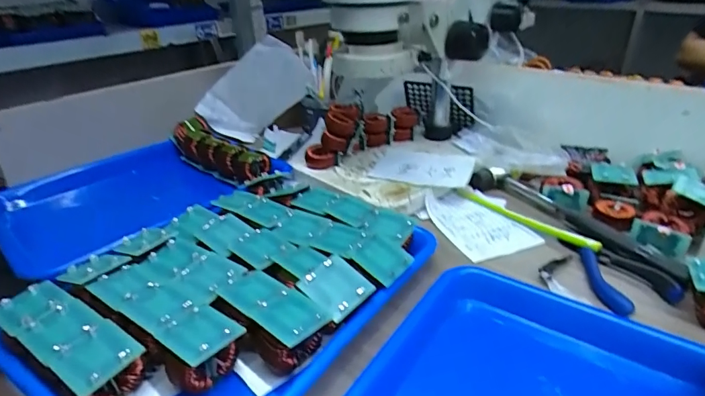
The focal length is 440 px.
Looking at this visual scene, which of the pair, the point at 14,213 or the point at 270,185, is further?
the point at 14,213

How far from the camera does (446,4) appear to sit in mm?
588

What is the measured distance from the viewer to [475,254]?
475 mm

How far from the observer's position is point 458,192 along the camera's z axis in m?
0.584

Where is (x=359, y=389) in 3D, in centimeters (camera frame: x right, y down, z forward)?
(0.5, 12.9, 29.2)

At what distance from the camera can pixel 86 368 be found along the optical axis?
28.9 centimetres

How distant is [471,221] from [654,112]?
0.277 metres

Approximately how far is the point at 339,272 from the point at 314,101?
1.687ft

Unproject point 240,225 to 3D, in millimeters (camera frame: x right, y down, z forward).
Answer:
(-114, 28, 443)

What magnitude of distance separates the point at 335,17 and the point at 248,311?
0.381 metres

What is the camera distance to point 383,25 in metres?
0.559

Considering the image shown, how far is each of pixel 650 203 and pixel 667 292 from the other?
0.558 ft

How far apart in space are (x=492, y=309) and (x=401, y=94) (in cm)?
51.1

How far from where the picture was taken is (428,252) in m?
0.431

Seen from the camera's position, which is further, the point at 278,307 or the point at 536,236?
the point at 536,236

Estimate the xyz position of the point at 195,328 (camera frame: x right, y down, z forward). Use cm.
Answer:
(-11.6, 9.7, 32.3)

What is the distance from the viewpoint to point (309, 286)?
1.172 feet

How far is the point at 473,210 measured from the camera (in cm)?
55.3

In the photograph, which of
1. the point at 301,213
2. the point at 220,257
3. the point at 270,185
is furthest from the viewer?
the point at 270,185

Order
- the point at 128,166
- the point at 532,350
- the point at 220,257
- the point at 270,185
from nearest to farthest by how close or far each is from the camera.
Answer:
1. the point at 532,350
2. the point at 220,257
3. the point at 270,185
4. the point at 128,166

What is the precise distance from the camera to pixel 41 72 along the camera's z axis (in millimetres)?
1162

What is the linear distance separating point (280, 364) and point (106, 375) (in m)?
0.114

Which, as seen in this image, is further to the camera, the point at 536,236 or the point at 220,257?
the point at 536,236
